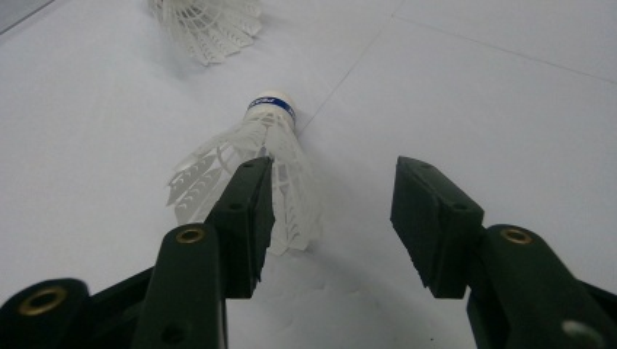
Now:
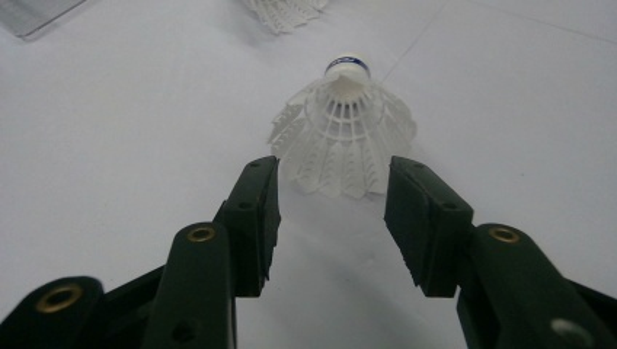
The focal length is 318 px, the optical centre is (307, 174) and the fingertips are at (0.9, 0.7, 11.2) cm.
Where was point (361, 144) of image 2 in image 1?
[285, 191]
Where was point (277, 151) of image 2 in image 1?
[185, 210]
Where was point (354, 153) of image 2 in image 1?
[277, 202]
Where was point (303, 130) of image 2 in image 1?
[219, 179]
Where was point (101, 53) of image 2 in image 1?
[18, 91]
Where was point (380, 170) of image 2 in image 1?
[301, 222]
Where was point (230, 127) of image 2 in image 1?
[150, 174]
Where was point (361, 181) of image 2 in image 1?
[283, 234]
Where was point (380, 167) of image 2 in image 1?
[301, 219]
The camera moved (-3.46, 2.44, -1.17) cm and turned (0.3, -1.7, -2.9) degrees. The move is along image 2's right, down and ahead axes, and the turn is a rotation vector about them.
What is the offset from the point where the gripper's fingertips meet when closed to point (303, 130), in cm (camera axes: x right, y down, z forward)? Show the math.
In image 1: (219, 179)
Lens distortion: small
Corrected for the turn = (219, 179) rotated by (-0.3, 1.7, 2.9) degrees = (229, 176)
Parallax in x = 229 − 303 = -74 px
Pixels from centre = 229 − 307 = -78 px
Depth = (focal length × move right − pixels from centre × move ahead) ÷ parallax = (318 × (-3.46) − (-78) × (-1.17)) ÷ (-74) = (-1100.28 − 91.26) ÷ (-74) = -1191.54 ÷ (-74) = 16.1 cm
Right of the camera = (x − centre x) × depth ÷ focal length = (303 − 307) × 16.1 ÷ 318 = -0.2 cm
Down from the camera = (y − centre y) × depth ÷ focal length = (130 − 174) × 16.1 ÷ 318 = -2.2 cm
Offset = (right, down, depth) − fingertips = (-0.2, -2.2, 16.1) − (0.9, 0.7, 11.2) = (-1.1, -2.9, 4.9) cm
Would closing now pinch that exact spot? no
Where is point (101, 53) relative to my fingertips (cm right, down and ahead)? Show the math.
In image 1: (18, 91)
Lens distortion: small
Corrected for the turn = (18, 91) rotated by (-0.3, 1.7, 2.9) degrees = (40, 81)
Parallax in x = 40 − 101 = -61 px
Pixels from centre = 40 − 307 = -267 px
Depth = (focal length × move right − pixels from centre × move ahead) ÷ parallax = (318 × (-3.46) − (-267) × (-1.17)) ÷ (-61) = (-1100.28 − 312.39) ÷ (-61) = -1412.67 ÷ (-61) = 23.2 cm
Right of the camera ≈ -15.3 cm
Down from the camera ≈ -8.9 cm
Offset = (right, down, depth) − fingertips = (-15.3, -8.9, 23.2) − (0.9, 0.7, 11.2) = (-16.2, -9.6, 12.0) cm
Would closing now pinch that exact spot? no
